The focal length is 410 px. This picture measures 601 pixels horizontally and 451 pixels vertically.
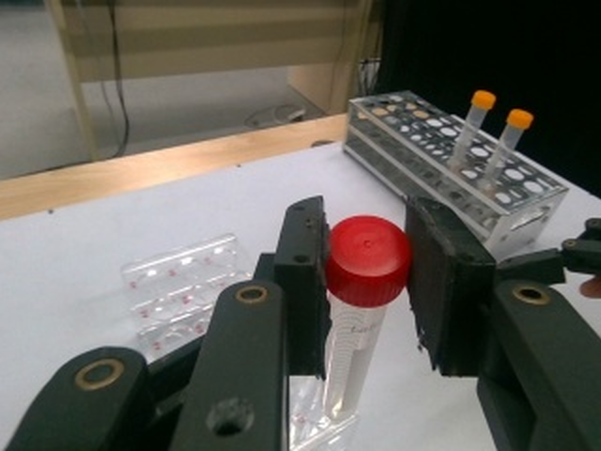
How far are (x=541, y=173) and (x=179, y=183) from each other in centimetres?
38.6

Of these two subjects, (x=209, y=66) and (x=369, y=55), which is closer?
(x=209, y=66)

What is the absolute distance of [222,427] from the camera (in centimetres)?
5.0

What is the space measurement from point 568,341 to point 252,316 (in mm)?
49

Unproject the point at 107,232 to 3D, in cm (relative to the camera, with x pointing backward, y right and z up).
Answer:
(-39.0, -17.9, -0.6)

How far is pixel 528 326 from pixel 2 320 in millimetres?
360

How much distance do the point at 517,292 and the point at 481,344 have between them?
14 mm

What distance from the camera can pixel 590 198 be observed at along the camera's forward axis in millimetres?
519

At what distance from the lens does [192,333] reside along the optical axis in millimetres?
236

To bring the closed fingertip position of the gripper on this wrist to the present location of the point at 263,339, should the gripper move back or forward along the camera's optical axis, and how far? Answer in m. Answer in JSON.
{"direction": "back", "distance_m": 0.048}

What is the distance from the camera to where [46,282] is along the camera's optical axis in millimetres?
339

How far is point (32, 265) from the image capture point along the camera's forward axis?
0.351 meters

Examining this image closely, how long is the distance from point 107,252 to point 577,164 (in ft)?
3.485

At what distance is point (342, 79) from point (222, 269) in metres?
1.803

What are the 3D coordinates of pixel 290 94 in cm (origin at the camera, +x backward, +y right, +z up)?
(-233.9, -5.6, 74.7)

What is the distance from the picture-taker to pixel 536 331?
0.061 meters

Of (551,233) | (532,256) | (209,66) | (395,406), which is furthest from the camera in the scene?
(209,66)

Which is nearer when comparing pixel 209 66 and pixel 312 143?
pixel 312 143

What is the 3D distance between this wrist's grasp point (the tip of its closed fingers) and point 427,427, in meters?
0.224

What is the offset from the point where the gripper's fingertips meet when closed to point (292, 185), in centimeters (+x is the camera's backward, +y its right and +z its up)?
(-36.5, -2.5, 4.9)

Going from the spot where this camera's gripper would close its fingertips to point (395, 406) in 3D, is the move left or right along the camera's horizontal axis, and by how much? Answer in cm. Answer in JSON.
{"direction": "right", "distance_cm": 5.1}

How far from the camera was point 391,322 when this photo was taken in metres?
0.340

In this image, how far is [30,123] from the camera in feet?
6.019

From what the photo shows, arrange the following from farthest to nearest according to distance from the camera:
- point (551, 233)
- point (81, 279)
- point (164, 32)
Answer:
1. point (164, 32)
2. point (551, 233)
3. point (81, 279)

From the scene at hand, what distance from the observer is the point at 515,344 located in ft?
0.203

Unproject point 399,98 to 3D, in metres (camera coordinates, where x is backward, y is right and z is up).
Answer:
(-0.518, 0.127, 0.163)

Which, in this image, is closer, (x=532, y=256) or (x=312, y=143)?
(x=532, y=256)
